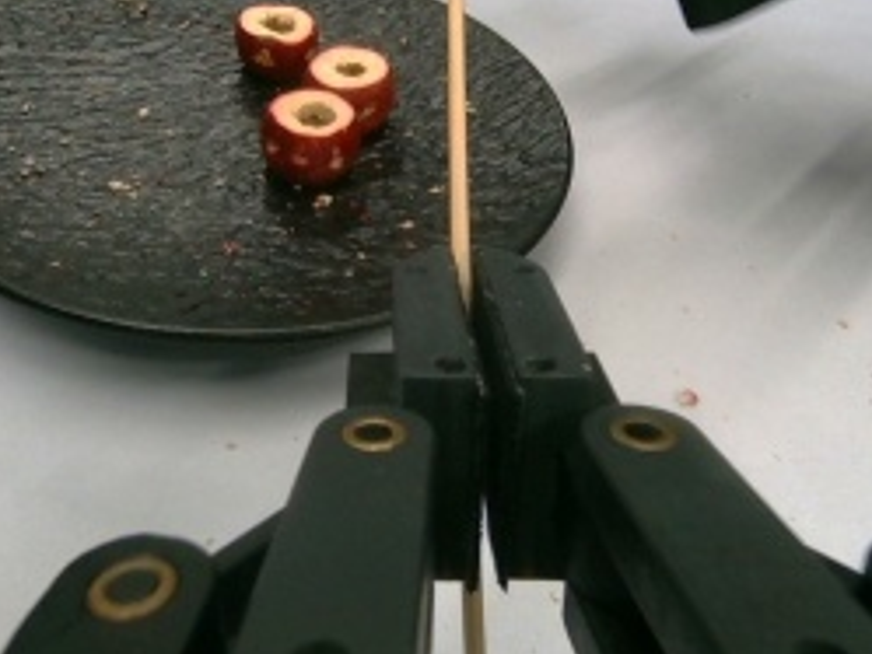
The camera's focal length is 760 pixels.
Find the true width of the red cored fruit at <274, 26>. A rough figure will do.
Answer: Approximately 1 in
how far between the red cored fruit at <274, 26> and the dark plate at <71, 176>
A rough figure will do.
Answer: Approximately 4 in
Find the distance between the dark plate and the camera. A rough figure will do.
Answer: Approximately 9 in
